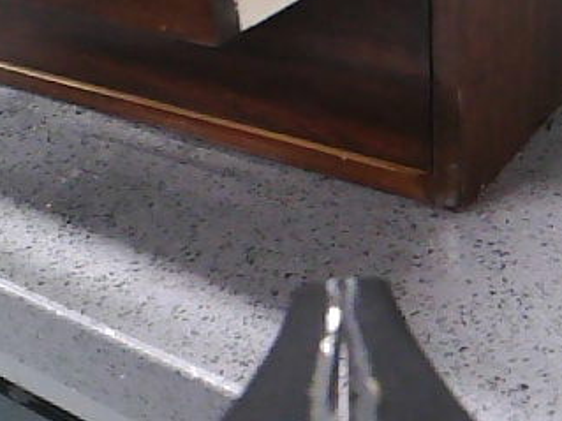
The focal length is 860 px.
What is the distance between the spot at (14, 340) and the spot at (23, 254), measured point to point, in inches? 1.3 in
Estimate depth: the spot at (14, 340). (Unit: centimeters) 35.7 cm
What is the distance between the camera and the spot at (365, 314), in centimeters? 10.3 cm
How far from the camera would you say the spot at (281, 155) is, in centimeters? 38.4 cm
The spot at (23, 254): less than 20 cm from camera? no
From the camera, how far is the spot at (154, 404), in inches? 12.3 in
